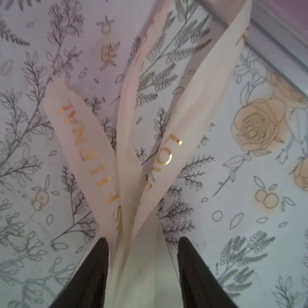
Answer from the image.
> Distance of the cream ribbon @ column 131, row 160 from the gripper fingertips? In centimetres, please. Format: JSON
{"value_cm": 4.6}
